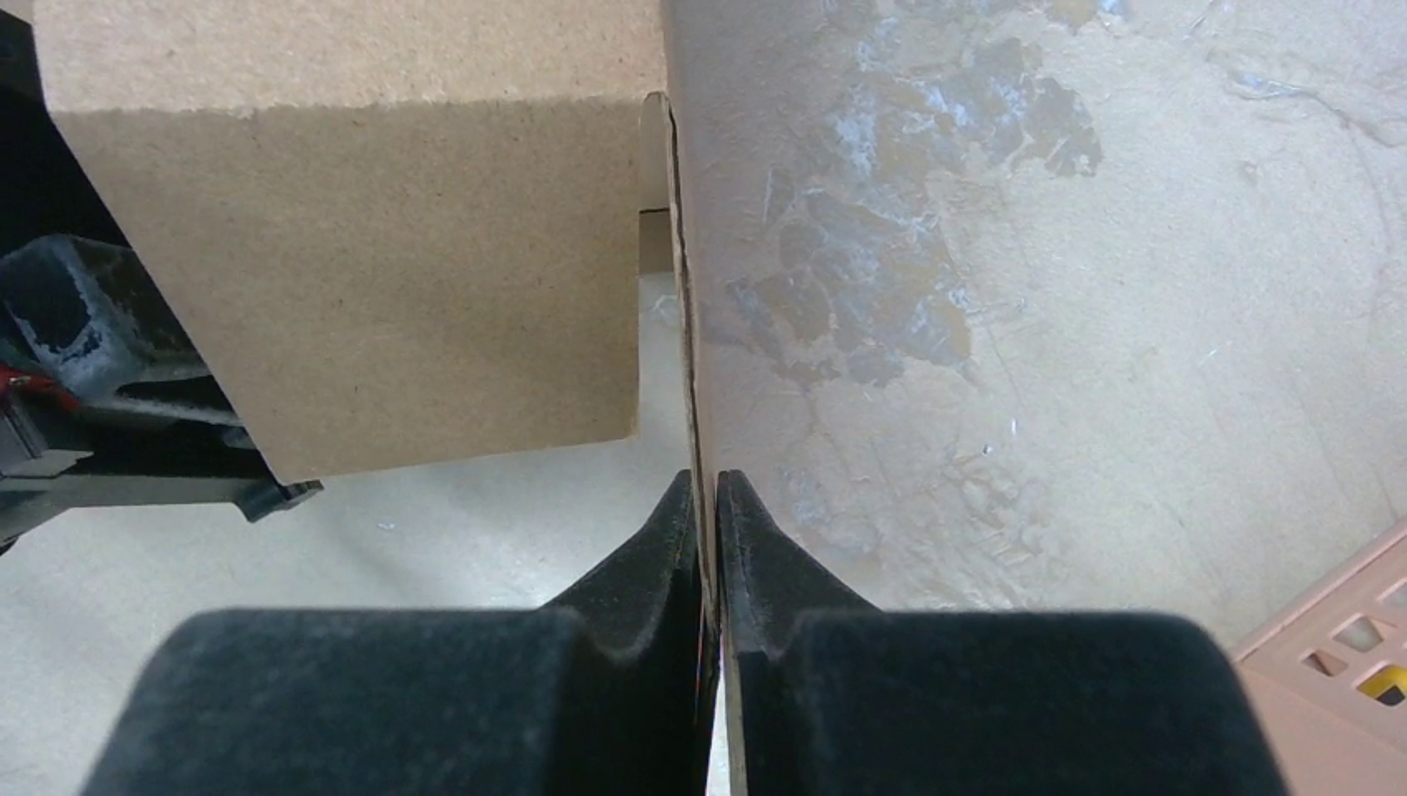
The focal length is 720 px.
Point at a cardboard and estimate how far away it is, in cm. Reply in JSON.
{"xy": [364, 166], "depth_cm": 7.9}
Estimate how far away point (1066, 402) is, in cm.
26.5
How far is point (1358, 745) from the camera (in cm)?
21.4
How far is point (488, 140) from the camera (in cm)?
7.9
